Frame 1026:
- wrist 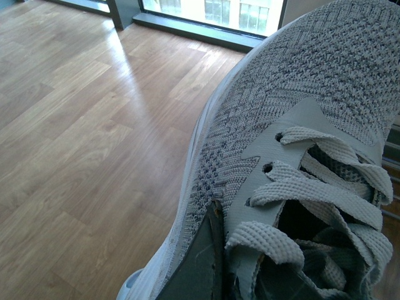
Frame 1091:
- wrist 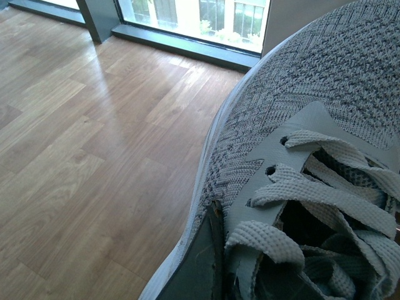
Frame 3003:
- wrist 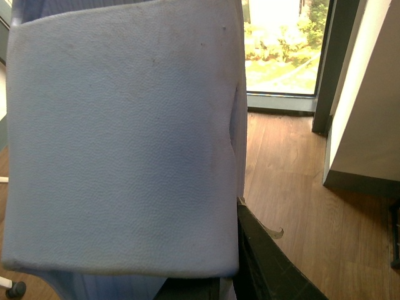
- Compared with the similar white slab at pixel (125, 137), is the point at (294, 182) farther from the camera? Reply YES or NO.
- YES
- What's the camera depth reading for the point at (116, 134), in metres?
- 0.060 meters
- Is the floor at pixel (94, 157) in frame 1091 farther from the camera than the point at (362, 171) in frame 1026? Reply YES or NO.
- YES
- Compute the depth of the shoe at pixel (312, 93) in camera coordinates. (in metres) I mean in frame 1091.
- 0.100 meters
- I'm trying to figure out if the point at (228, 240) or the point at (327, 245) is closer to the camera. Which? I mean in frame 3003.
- The point at (228, 240)
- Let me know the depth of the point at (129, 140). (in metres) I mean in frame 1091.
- 0.890 meters
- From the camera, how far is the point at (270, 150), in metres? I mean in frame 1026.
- 0.091 meters
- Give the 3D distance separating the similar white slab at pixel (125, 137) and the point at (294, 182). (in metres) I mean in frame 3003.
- 0.869 meters
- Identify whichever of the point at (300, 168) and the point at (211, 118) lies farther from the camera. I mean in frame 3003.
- The point at (300, 168)
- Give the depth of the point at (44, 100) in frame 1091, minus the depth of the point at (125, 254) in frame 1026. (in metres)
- 0.411 meters
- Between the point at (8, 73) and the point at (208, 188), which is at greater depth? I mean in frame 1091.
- The point at (8, 73)
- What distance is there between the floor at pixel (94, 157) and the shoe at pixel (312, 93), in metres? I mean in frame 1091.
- 0.847 meters
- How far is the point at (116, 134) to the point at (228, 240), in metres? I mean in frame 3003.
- 0.041 meters
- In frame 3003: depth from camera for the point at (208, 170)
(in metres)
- 0.066 meters
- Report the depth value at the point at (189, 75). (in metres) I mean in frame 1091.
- 1.156 meters
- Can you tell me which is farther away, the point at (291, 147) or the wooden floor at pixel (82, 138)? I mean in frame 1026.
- The wooden floor at pixel (82, 138)
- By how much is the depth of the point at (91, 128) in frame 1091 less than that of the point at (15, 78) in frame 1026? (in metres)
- 0.238 meters
